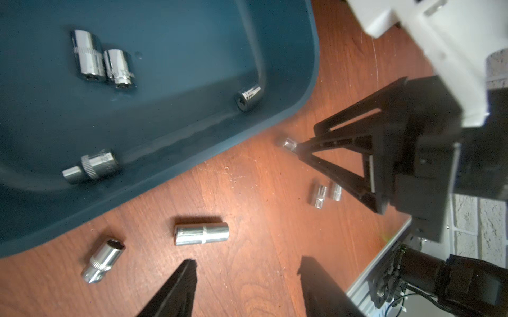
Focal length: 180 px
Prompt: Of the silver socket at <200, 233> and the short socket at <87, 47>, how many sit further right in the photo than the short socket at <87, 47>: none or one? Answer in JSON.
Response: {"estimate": "one"}

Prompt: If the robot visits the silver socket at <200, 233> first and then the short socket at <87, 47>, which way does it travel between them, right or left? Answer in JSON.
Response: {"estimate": "left"}

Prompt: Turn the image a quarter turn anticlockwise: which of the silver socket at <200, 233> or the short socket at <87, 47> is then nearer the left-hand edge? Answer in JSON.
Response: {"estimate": "the short socket"}

